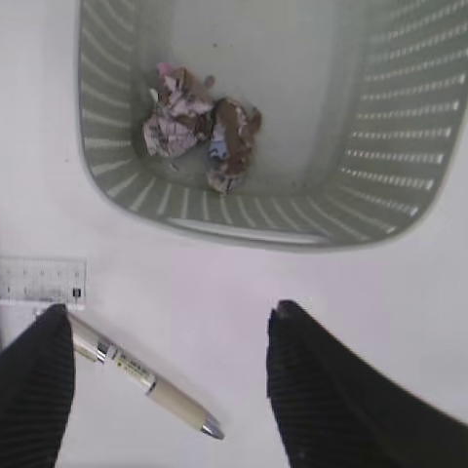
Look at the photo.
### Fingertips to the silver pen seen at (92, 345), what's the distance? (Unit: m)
It measures 0.175 m.

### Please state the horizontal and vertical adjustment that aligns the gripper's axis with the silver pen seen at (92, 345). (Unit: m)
You'd move 0.043 m to the left and 0.113 m down.

